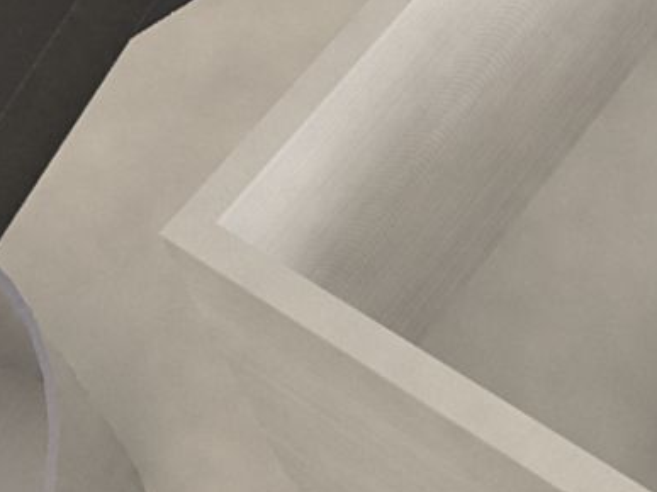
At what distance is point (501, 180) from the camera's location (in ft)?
1.612

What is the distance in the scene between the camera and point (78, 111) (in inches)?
17.57

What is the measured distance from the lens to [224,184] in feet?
1.150

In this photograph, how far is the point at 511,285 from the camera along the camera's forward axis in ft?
1.676

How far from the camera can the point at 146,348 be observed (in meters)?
0.528

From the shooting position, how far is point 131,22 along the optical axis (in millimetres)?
450

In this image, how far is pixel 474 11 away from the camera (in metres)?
0.406

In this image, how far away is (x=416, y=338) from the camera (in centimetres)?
49.9
